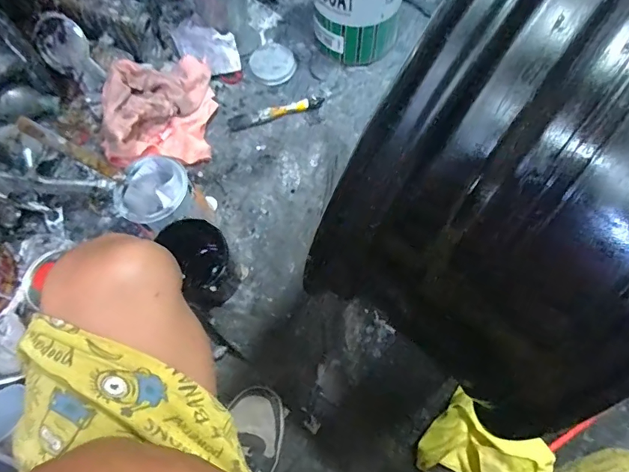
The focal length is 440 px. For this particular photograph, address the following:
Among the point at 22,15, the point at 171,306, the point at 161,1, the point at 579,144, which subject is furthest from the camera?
the point at 161,1

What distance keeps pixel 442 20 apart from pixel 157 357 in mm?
301

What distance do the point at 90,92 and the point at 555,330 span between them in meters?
0.84

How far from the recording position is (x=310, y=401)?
0.67 metres

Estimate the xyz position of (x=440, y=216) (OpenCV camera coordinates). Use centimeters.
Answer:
(9.7, -1.5, 34.1)

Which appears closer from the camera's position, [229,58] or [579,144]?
[579,144]

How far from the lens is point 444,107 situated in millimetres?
304

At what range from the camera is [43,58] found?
0.77 m

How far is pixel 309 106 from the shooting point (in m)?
0.83

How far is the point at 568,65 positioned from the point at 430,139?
97mm

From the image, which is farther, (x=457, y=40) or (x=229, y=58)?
(x=229, y=58)

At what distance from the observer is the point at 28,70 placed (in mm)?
760

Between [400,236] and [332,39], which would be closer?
[400,236]

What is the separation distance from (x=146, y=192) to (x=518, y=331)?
53.4 cm

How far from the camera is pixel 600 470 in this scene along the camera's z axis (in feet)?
1.28

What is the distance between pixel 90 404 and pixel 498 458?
532mm

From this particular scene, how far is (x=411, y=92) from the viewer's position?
0.970ft

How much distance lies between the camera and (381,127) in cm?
30.5

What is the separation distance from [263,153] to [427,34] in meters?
0.55

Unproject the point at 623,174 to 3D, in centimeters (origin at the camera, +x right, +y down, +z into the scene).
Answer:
(19.1, -3.8, 27.4)

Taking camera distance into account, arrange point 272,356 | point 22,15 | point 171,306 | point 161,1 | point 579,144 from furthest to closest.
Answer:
point 161,1 > point 22,15 > point 272,356 > point 171,306 > point 579,144

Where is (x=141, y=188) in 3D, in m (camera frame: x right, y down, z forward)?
(-0.255, -0.070, 0.655)

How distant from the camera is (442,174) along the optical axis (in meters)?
0.32
